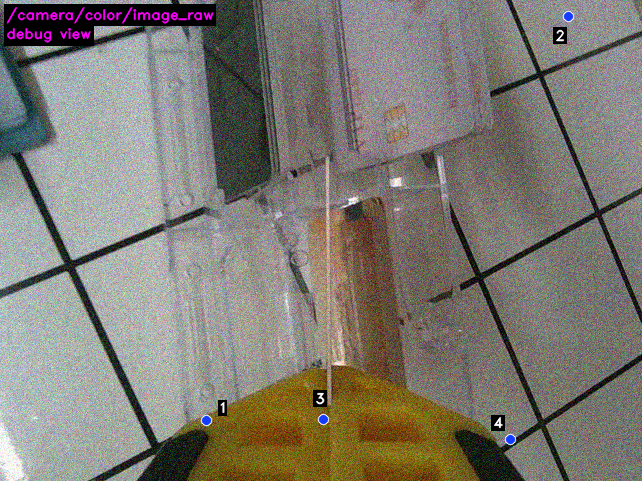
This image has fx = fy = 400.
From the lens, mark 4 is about 237 millimeters away.
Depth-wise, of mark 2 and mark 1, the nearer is mark 1.
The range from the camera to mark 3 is 67 millimeters.
